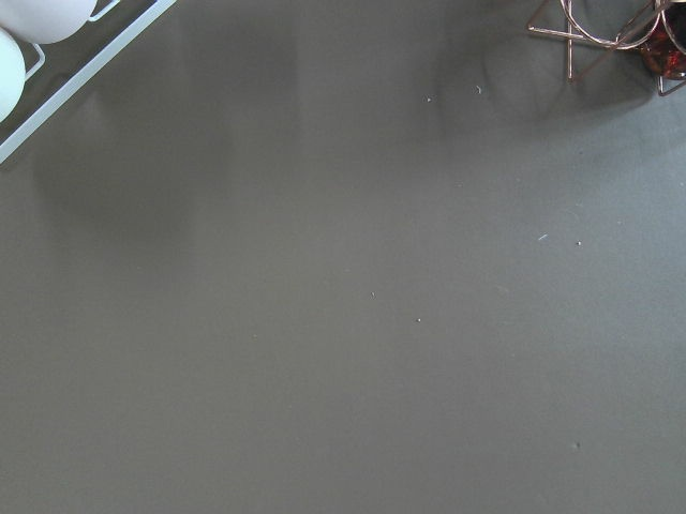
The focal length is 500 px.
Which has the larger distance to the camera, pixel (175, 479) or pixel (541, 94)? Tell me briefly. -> Pixel (541, 94) is deeper.
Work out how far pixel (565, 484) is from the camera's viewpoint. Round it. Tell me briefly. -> Somewhere near 0.39 m.
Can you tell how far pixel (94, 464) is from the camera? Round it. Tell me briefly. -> Roughly 0.35 m from the viewpoint.
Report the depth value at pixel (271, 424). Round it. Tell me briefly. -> 0.37 m or so.
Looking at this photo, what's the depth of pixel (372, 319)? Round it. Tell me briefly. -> 0.39 m.
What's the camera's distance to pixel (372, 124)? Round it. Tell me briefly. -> Roughly 0.41 m.
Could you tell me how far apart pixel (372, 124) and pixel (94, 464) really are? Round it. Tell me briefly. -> About 0.33 m, straight-line.
